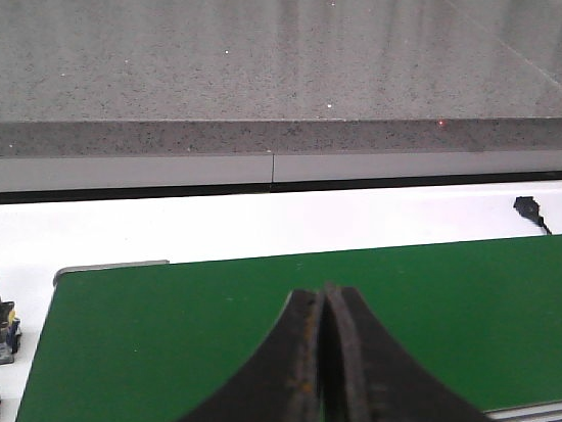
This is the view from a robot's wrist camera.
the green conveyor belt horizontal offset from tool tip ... Right: 15.6 centimetres
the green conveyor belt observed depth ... 37.0 centimetres
